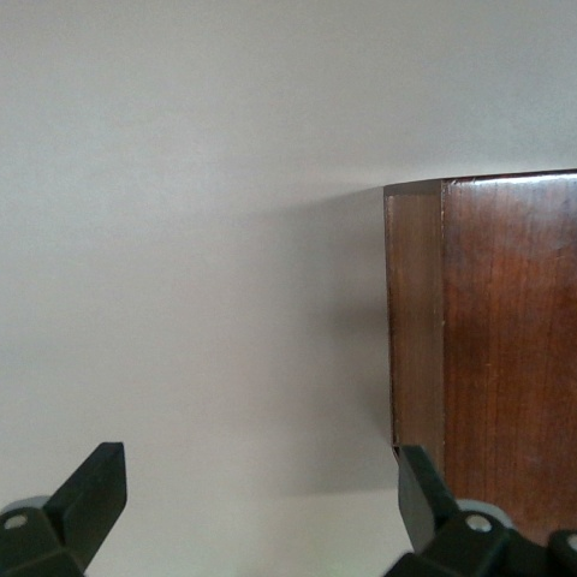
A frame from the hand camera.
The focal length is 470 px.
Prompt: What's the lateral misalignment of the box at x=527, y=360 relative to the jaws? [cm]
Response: right: 20.4 centimeters

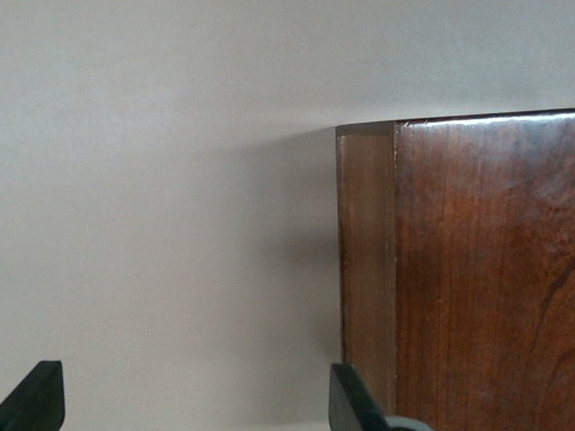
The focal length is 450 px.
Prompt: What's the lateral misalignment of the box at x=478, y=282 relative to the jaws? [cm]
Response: right: 22.3 centimeters

